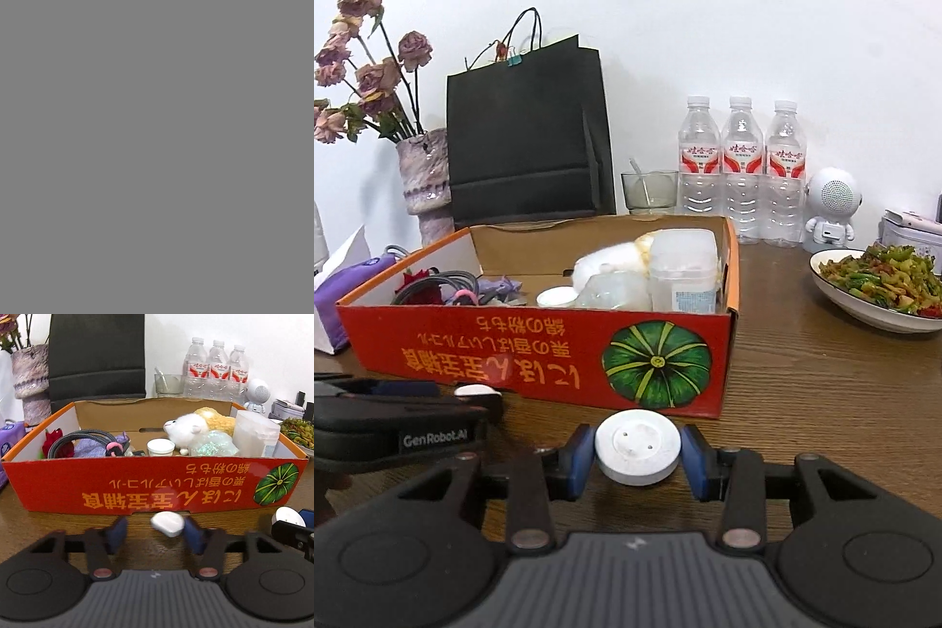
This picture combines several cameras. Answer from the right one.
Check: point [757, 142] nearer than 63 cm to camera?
yes

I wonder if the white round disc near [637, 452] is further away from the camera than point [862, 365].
no

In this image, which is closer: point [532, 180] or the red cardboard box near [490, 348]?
red cardboard box near [490, 348]

